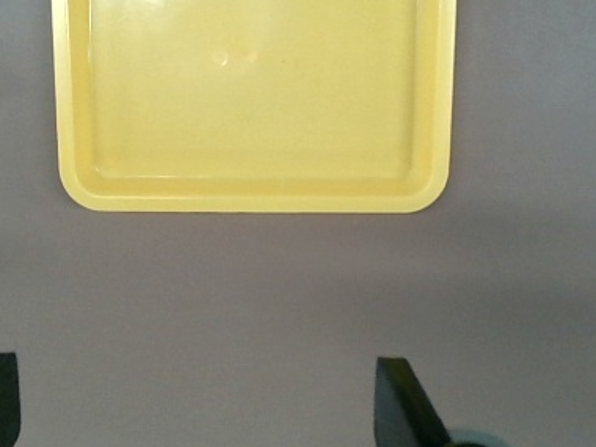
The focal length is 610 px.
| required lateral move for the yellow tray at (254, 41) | Right |
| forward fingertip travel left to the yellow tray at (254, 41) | 15.1 in |
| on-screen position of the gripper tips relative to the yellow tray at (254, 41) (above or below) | Below |
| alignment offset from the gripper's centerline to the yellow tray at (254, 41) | Right: 1.0 in, up: 4.4 in |
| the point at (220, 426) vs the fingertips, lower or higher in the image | Lower |
